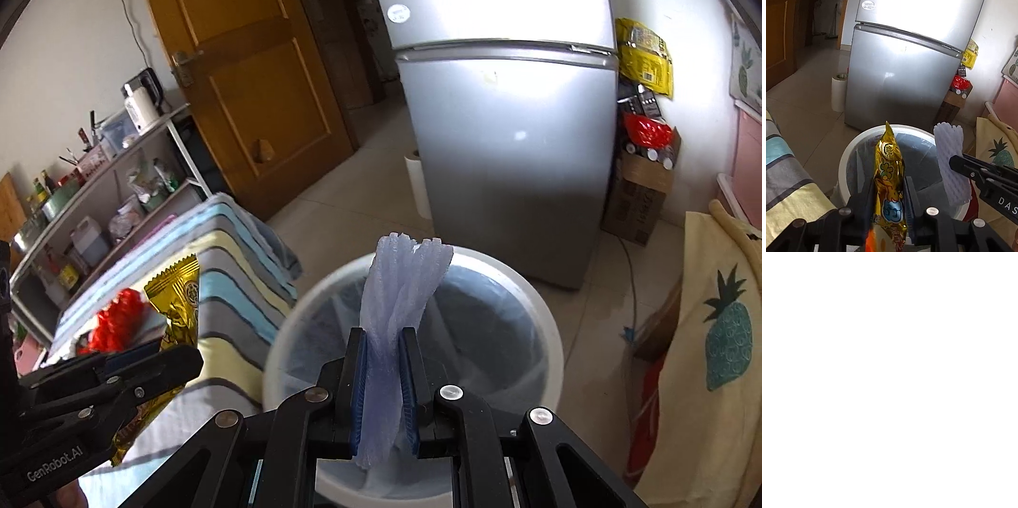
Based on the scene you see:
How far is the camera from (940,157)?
0.626ft

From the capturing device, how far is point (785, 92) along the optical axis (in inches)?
43.24

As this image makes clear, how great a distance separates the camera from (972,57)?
2.924 feet

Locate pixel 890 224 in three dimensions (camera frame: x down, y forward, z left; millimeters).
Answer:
(65, 89, 0)

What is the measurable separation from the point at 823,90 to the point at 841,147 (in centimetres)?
65.9

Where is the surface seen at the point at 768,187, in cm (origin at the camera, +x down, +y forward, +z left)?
(7.0, 13.4, 14.9)

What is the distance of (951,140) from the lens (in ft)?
0.63

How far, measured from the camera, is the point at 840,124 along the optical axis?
0.97 metres

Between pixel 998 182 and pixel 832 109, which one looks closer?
pixel 998 182

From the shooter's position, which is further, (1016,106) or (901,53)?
(1016,106)

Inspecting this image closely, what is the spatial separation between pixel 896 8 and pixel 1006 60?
955 millimetres

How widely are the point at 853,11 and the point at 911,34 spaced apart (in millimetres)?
1973

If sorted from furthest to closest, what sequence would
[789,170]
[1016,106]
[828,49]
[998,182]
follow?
[828,49] → [1016,106] → [789,170] → [998,182]

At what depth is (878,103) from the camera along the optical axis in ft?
2.55

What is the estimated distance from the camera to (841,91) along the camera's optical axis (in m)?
0.95

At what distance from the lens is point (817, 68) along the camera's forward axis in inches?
60.86

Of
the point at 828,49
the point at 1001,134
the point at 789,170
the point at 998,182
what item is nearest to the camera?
the point at 998,182

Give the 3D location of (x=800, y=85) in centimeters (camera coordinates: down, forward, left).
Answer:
(-39.9, 122.6, 83.6)

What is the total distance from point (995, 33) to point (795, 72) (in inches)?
74.78

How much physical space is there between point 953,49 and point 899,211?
653 mm

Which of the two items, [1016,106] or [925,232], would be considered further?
[1016,106]

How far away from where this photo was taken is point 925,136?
0.34 meters

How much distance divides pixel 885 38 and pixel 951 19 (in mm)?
282
